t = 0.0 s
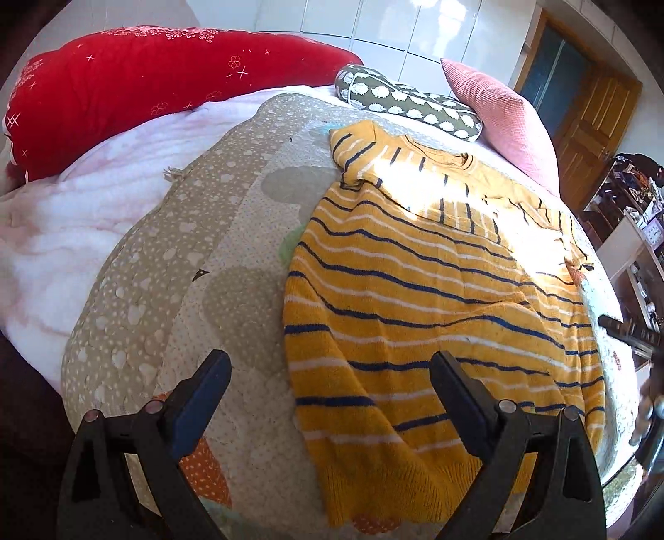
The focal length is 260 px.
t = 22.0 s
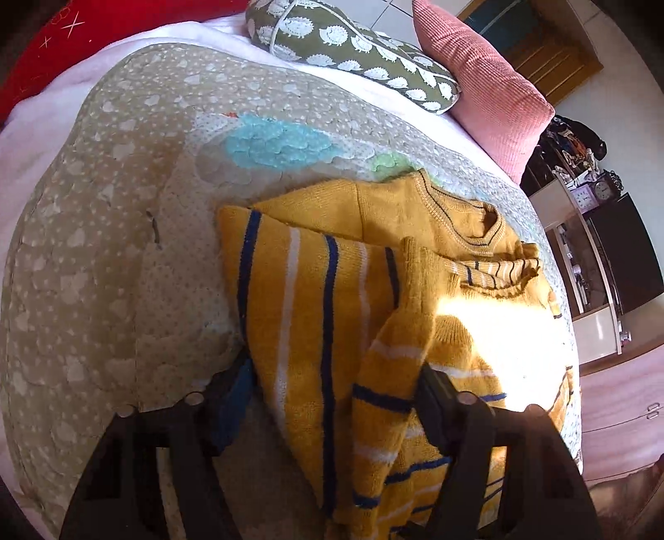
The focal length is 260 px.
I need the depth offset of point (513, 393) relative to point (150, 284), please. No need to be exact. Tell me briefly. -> 3 inches behind.
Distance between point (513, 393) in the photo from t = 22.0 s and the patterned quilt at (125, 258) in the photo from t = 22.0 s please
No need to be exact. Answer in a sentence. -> It's about 13 inches.
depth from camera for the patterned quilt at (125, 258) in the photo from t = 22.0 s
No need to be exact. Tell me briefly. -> 4 inches.
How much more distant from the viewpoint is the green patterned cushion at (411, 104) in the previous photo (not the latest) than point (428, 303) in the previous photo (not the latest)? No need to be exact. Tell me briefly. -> Roughly 12 inches.
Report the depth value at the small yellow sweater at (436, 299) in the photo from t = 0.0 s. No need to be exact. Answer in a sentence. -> It's roughly 8 inches from the lens.
